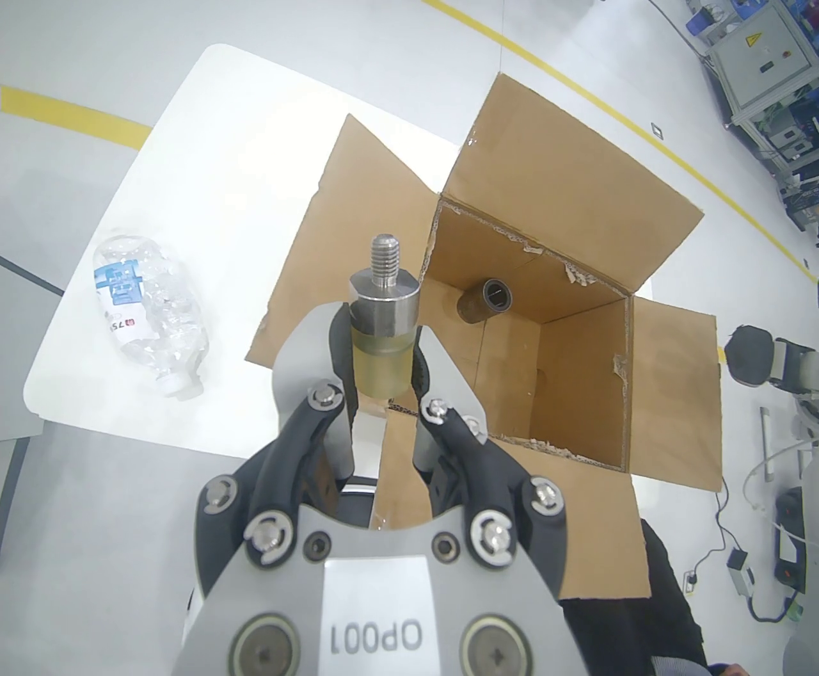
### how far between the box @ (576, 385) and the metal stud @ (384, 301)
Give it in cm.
About 42.6 centimetres.

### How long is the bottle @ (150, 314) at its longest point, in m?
About 0.193 metres.

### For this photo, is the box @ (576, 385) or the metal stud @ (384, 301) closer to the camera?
The metal stud.

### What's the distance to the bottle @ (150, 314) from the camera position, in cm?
About 31.4 centimetres.

